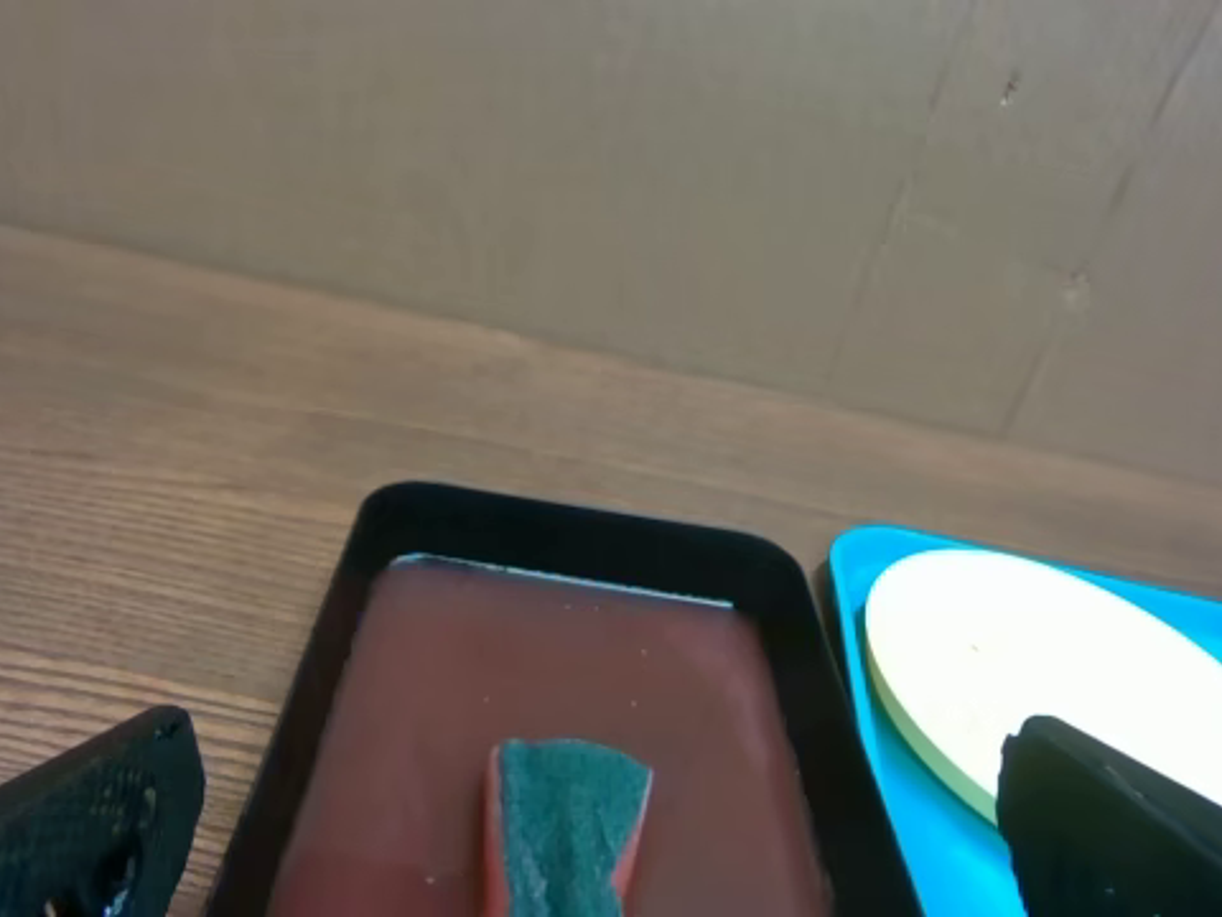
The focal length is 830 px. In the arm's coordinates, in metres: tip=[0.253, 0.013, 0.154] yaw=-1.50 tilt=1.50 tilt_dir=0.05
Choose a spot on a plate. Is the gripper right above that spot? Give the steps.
Plate: at (1085, 694)
Spot straight below the gripper: below the picture
Error right in the picture ≈ 0.263 m
Error up in the picture ≈ 0.209 m
Picture right, in the arm's axes = (cos(yaw), sin(yaw)) = (cos(-1.50), sin(-1.50)) = (0.071, -0.997)
Picture up, in the arm's axes = (-sin(yaw), cos(yaw)) = (0.997, 0.071)
Move = error right × picture right + error up × picture up = 0.263 × (0.071, -0.997) + 0.209 × (0.997, 0.071) = (0.227, -0.247) m
New position = tip + move = (0.253, 0.013) + (0.227, -0.247) = (0.480, -0.234) m
Length of the move = √(0.227² + (-0.247)²) = 0.335 m
Lined up (within 0.02 m)? 0.335 ≥ 0.02, so no
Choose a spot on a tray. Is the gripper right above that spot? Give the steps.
Tray: at (856, 571)
Spot straight below the gripper: below the picture
Error right in the picture ≈ 0.168 m
Error up in the picture ≈ 0.275 m
Picture right, in the arm's axes = (cos(yaw), sin(yaw)) = (cos(-1.50), sin(-1.50)) = (0.071, -0.997)
Picture up, in the arm's axes = (-sin(yaw), cos(yaw)) = (0.997, 0.071)
Move = error right × picture right + error up × picture up = 0.168 × (0.071, -0.997) + 0.275 × (0.997, 0.071) = (0.286, -0.148) m
New position = tip + move = (0.253, 0.013) + (0.286, -0.148) = (0.539, -0.135) m
Length of the move = √(0.286² + (-0.148)²) = 0.322 m
Lined up (within 0.02 m)? 0.322 ≥ 0.02, so no
